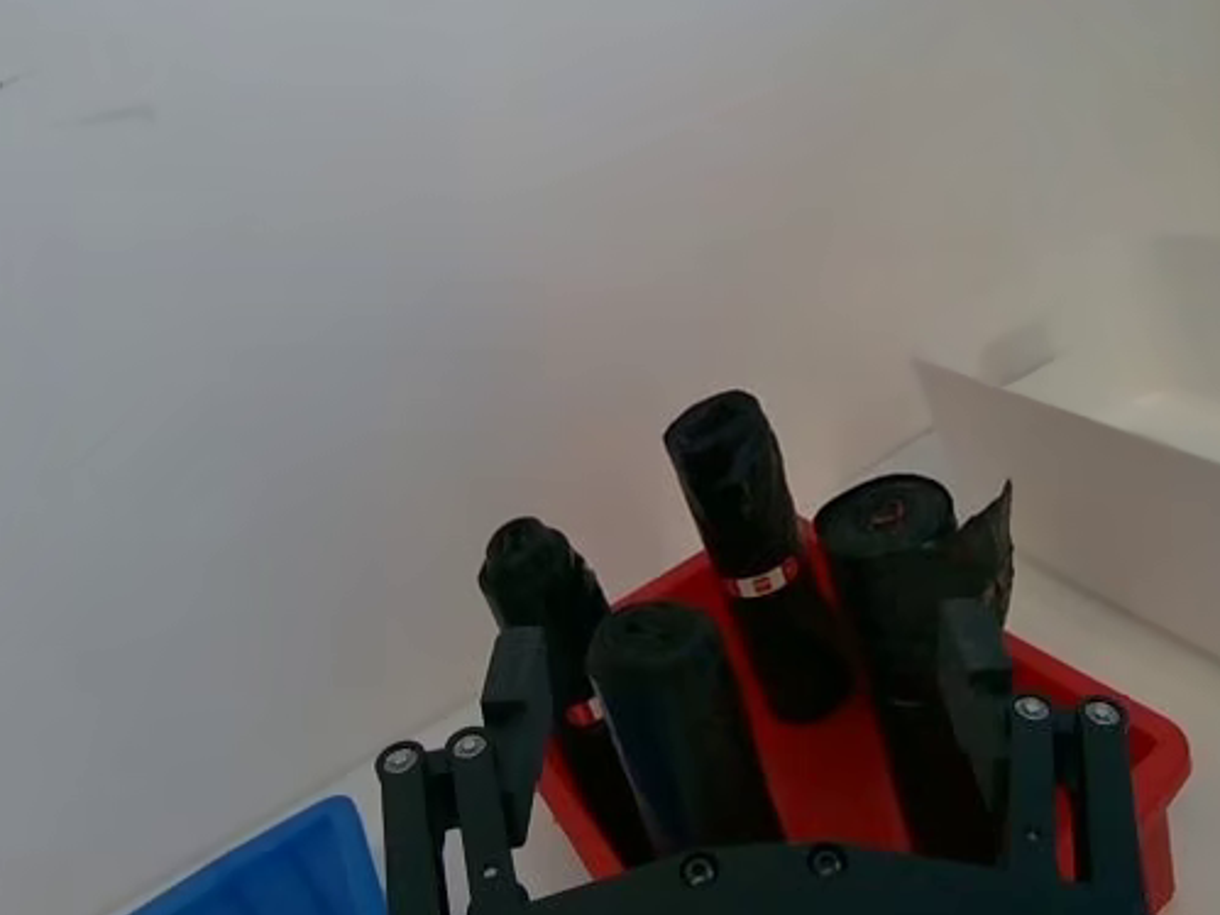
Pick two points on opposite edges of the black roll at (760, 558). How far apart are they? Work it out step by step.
Physical size ≈ 3.9 cm
Edges: (719, 574), (802, 543)
Apparent size = sqrt((802 - 719)^2 + (574 - 543)^2) = 89 px
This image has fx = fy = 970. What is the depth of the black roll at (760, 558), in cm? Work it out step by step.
Depth = focal length * physical size / apparent size = 970 * 3.9 / 89 = 42.5 cm
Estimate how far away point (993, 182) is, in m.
0.663
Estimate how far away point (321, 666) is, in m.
0.499
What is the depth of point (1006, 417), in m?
0.471
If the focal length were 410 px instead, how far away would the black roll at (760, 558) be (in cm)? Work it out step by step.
Depth = focal length * physical size / apparent size = 410 * 3.9 / 89 = 18.0 cm
